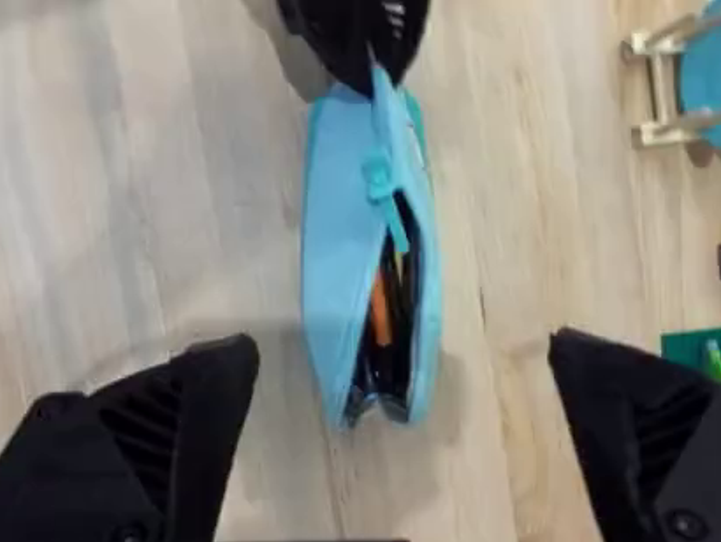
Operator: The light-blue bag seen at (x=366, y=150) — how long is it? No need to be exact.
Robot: About 19 cm.
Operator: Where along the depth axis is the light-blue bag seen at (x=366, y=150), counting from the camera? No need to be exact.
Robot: About 38 cm.
